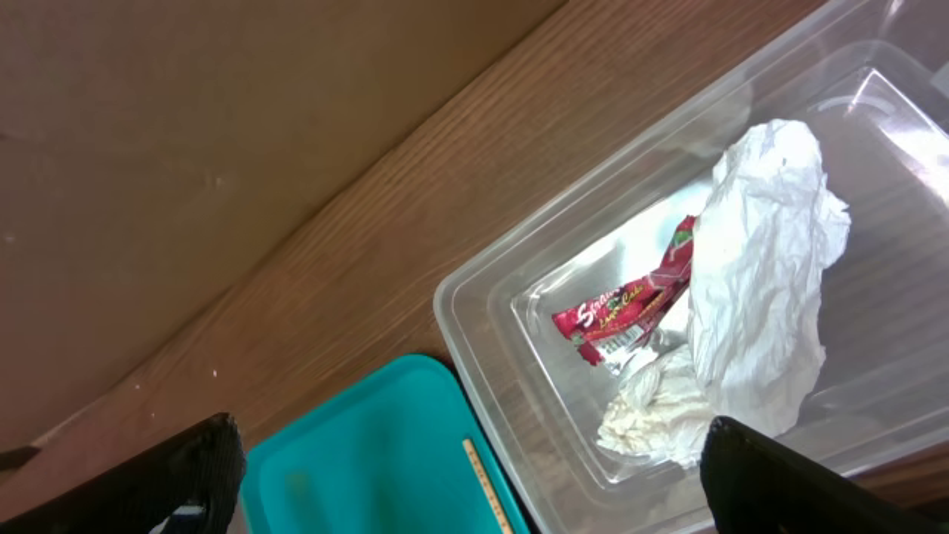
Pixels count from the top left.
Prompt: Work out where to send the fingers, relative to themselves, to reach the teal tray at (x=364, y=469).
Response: 10.3 cm to the left, 29.6 cm down, 26.2 cm forward

